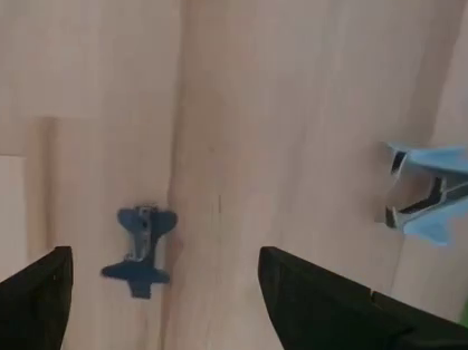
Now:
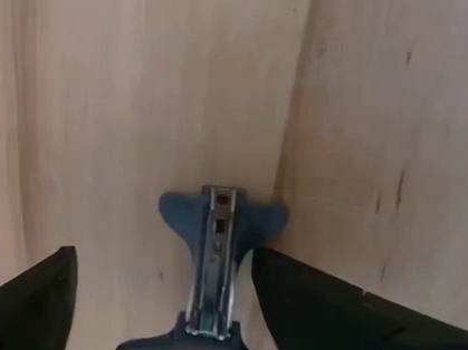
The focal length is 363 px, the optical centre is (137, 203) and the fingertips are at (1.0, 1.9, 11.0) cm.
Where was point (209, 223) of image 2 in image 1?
[139, 223]
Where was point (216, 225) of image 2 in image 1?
[142, 224]
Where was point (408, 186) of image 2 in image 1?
[225, 202]
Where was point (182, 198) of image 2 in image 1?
[127, 210]
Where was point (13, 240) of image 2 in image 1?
[39, 243]
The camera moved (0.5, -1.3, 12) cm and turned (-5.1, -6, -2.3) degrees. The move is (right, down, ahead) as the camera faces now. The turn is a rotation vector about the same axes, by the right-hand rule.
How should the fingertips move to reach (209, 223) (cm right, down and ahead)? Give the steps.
In image 1: (139, 223)
Lens distortion: small
Without the rotation = (139, 223) rotated by (5.1, 6, 2.3) degrees = (177, 191)
Parallax in x = 177 - 209 = -32 px
Pixels from centre = 177 - 137 = 40 px
Depth = (focal length * move right - pixels from centre * move ahead) / parallax = (363 * 0.5 - 40 * 12) / (-32) = (181.5 - 480) / (-32) = -298.5 / (-32) = 9.3 cm
Right of the camera = (x - centre x) * depth / focal length = (209 - 137) * 9.3 / 363 = 1.8 cm
Down from the camera = (y - centre y) * depth / focal length = (223 - 203) * 9.3 / 363 = 0.5 cm
From the fingertips = (right, down, depth) - fingertips = (1.8, 0.5, 9.3) - (1.0, 1.9, 11.0) = (0.8, -1.4, -1.7) cm
Would the fingertips close on that exact spot? no
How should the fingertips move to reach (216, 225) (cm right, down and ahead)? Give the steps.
In image 1: (142, 224)
Lens distortion: small
Without the rotation = (142, 224) rotated by (5.1, 6, 2.3) degrees = (180, 193)
Parallax in x = 180 - 216 = -36 px
Pixels from centre = 180 - 137 = 43 px
Depth = (focal length * move right - pixels from centre * move ahead) / parallax = (363 * 0.5 - 43 * 12) / (-36) = (181.5 - 516) / (-36) = -334.5 / (-36) = 9.3 cm
Right of the camera = (x - centre x) * depth / focal length = (216 - 137) * 9.3 / 363 = 2.0 cm
Down from the camera = (y - centre y) * depth / focal length = (225 - 203) * 9.3 / 363 = 0.6 cm
From the fingertips = (right, down, depth) - fingertips = (2.0, 0.6, 9.3) - (1.0, 1.9, 11.0) = (1.0, -1.3, -1.7) cm
Would the fingertips close on that exact spot? no
